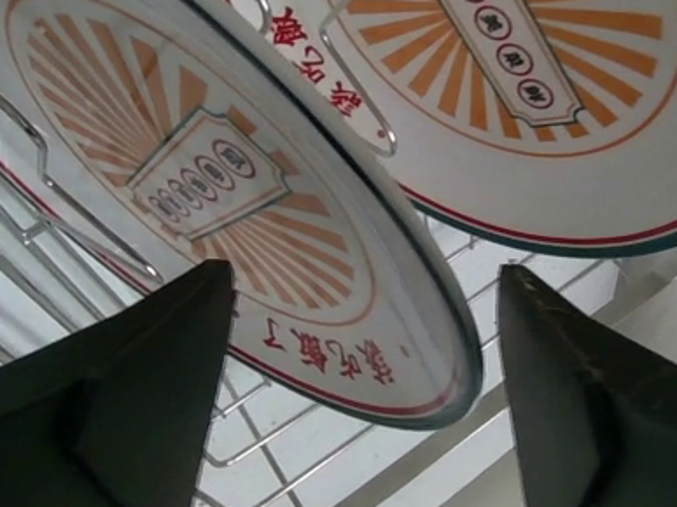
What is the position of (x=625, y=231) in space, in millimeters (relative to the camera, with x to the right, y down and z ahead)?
(88, -7, 205)

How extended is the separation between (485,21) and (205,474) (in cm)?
40.7

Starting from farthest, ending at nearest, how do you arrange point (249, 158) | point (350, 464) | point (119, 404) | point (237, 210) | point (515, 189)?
point (350, 464) > point (515, 189) > point (237, 210) > point (249, 158) > point (119, 404)

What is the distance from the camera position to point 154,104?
0.15 meters

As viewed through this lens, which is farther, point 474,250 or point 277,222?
point 474,250

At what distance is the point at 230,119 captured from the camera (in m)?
0.14

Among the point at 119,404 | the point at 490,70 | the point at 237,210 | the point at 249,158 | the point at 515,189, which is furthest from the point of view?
the point at 515,189

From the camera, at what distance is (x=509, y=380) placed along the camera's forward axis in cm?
13.4

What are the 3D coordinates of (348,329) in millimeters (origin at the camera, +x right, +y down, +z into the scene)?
(3, 20, 188)

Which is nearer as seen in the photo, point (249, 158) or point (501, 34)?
point (249, 158)

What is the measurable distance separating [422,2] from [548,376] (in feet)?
0.44

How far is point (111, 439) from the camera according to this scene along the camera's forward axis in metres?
0.09

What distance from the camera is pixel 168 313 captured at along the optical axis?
0.12 meters

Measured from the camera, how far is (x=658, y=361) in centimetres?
9.0

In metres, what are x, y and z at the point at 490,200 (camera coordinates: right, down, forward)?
(0.054, -0.019, 0.240)

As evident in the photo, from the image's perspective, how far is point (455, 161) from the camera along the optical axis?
241 mm

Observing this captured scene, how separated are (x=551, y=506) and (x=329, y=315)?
97mm

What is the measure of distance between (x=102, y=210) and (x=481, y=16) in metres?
0.14

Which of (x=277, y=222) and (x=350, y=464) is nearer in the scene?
(x=277, y=222)

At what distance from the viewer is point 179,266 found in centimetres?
22.9

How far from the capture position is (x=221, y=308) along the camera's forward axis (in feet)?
0.49

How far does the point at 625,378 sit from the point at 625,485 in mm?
16

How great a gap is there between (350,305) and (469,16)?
0.09 m
